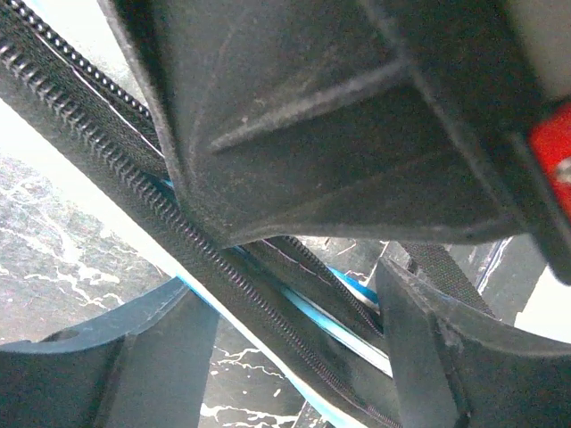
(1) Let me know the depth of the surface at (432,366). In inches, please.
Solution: The depth is 3.3 inches.
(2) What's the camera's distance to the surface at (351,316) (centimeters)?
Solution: Maybe 12.7 centimeters.
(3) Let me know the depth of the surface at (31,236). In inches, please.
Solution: Maybe 10.4 inches.
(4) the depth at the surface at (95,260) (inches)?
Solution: Somewhere near 10.8 inches.
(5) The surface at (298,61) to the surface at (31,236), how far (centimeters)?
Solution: Somewhere around 27.5 centimeters.
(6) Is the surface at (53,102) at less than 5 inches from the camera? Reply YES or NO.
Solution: YES
